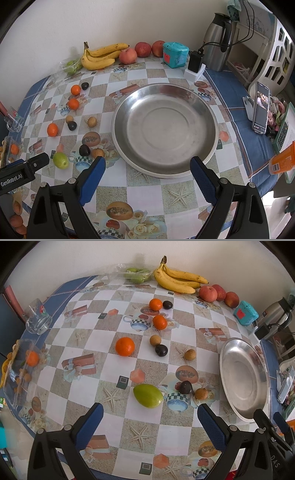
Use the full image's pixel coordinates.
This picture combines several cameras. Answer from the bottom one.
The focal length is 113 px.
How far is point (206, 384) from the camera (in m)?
0.23
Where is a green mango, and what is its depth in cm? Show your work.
Position in the image: (148, 396)
Endpoints: (136, 385), (159, 404)
Apparent size = sqrt((159 - 136)^2 + (404 - 385)^2) = 30 px
Actual size ≈ 5.0 cm
Depth = focal length * actual size / apparent size = 113 * 5.0 / 30 = 18.8 cm
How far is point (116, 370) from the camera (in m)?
0.23
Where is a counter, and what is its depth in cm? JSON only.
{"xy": [118, 428], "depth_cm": 18.6}
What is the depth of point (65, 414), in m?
0.18
